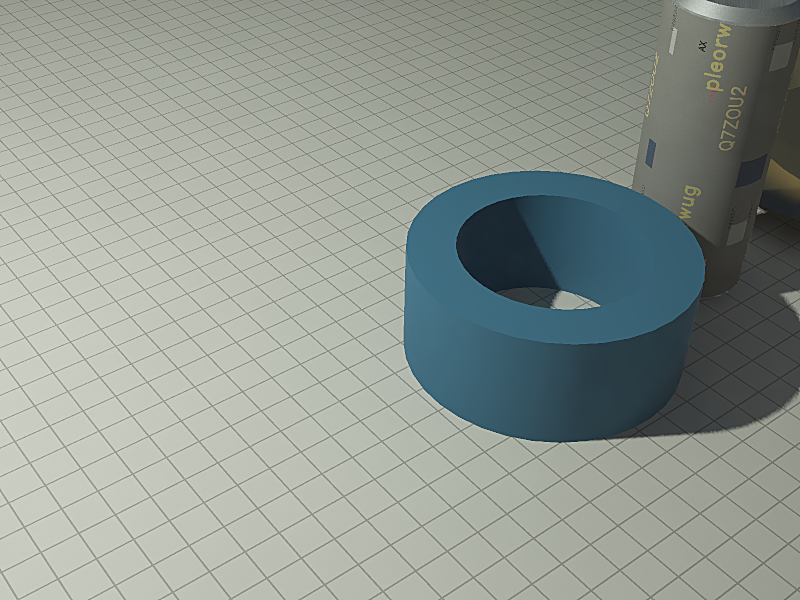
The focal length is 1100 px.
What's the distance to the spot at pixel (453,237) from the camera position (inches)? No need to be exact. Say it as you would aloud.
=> Seventeen inches.
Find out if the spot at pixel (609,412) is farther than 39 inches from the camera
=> Nope.
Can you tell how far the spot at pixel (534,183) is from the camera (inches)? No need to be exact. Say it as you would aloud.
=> Eighteen inches.
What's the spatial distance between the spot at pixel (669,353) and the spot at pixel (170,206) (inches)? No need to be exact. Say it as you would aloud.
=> Ten inches.
